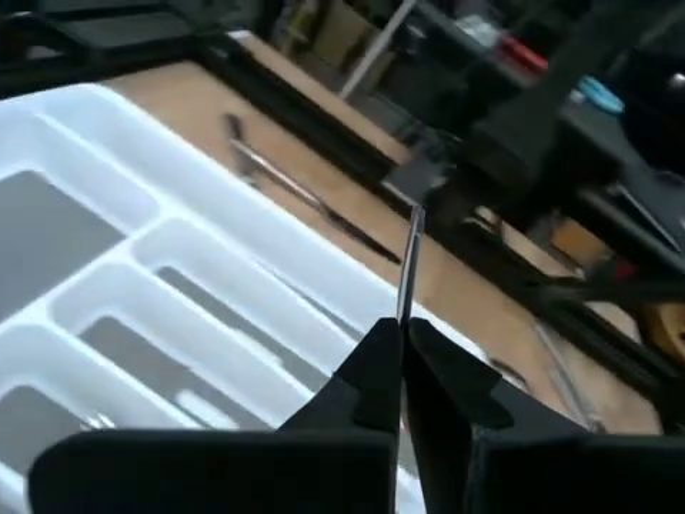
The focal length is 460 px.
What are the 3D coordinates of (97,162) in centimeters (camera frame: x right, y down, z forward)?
(-17.9, -7.0, 33.9)

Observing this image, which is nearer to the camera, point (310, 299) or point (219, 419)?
point (219, 419)

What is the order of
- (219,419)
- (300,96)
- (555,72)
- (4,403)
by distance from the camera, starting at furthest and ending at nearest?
(300,96) > (555,72) > (219,419) > (4,403)

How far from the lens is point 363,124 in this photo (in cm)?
65.7

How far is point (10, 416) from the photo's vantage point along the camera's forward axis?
227 mm

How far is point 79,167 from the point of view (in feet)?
1.120

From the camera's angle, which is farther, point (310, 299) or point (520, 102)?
point (520, 102)

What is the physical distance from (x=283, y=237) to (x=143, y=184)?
110 mm

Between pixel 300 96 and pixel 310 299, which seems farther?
pixel 300 96

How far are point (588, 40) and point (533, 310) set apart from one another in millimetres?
295

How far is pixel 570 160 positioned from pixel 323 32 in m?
2.315

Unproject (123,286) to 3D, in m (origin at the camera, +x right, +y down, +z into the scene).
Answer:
(-0.133, 0.018, 0.280)

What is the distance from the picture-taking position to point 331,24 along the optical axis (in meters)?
2.715

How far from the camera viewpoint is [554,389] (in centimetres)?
47.5

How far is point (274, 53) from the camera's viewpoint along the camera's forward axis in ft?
2.211

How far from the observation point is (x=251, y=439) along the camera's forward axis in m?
0.035

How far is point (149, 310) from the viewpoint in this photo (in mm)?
289

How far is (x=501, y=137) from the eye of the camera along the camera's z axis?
0.477 meters

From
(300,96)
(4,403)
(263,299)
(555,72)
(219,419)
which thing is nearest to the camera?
(4,403)

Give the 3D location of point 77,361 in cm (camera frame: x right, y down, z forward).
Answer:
(-13.8, 5.5, 24.0)

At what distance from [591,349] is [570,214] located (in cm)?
36.1

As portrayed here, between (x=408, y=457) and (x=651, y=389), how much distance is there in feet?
1.313

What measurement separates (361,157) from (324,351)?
31.4cm
